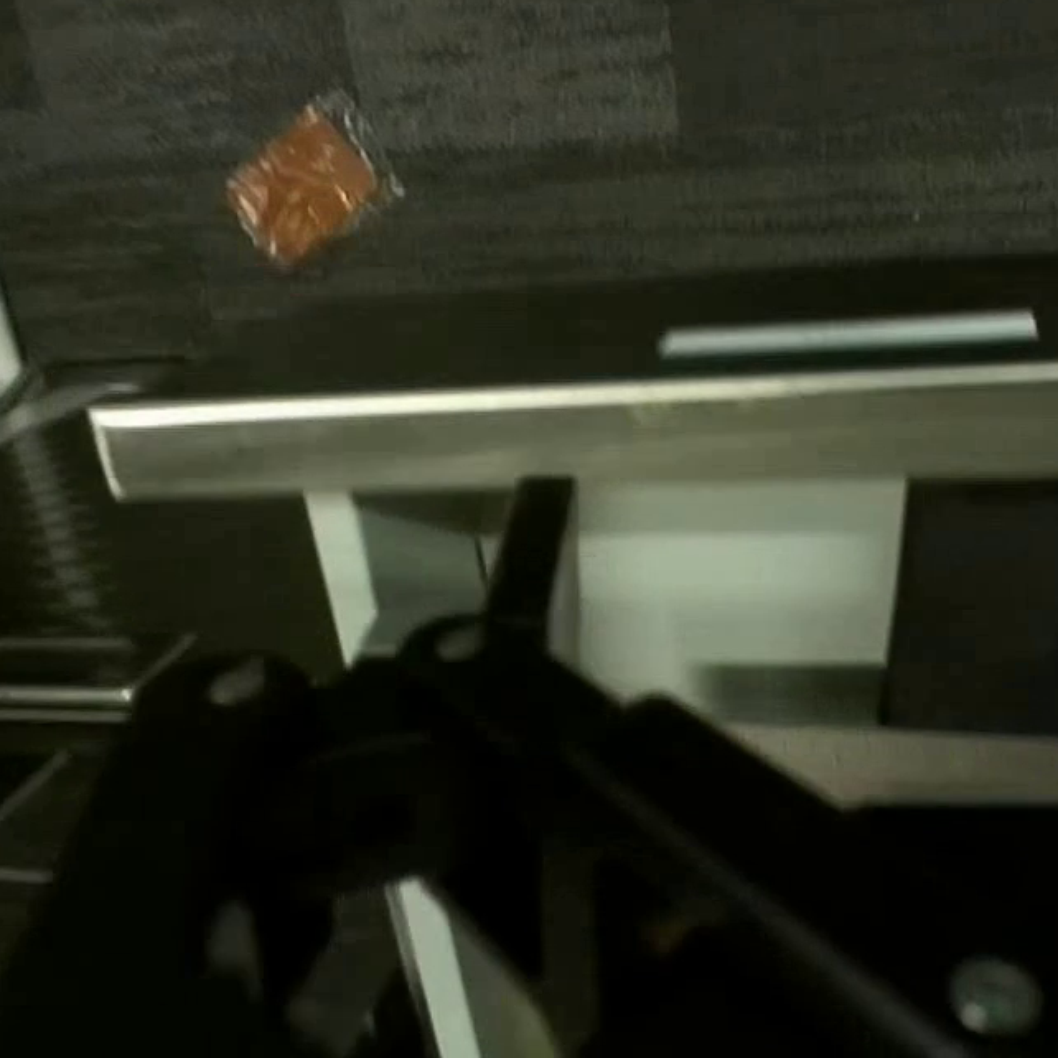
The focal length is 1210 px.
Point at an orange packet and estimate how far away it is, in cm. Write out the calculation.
Location: (308, 185)
Opposite edges: (275, 135), (348, 235)
Span in pixels = sqrt((348 - 275)**2 + (235 - 135)**2) = 124 px
Real span ~ 11.3 cm
Distance = focal length * real span / span in pixels = 1210 * 11.3 / 124 = 110.3 cm
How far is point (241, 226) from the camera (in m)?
1.18
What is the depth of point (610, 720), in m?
0.10
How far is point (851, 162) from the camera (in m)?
1.04
